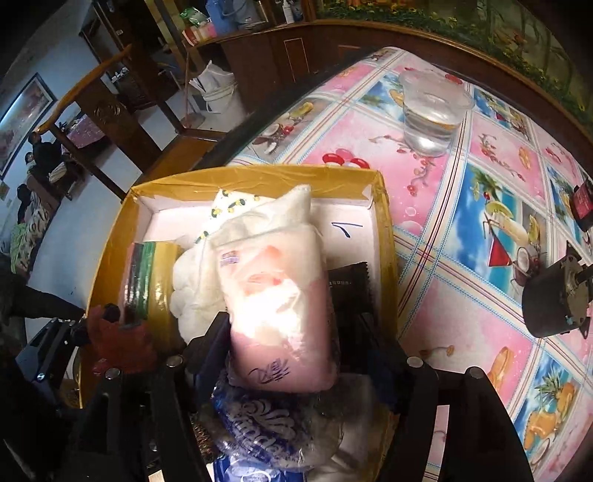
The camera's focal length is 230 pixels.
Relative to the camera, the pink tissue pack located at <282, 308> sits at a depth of 98 millimeters.
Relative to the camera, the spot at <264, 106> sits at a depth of 273 millimeters.
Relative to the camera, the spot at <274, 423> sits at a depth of 84 millimeters.
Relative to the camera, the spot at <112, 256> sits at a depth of 162 millimeters.
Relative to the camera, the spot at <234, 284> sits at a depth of 106 millimeters.
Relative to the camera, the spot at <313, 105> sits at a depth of 236 millimeters.
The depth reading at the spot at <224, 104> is 1395 millimeters.
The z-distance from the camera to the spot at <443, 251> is 154 millimeters.
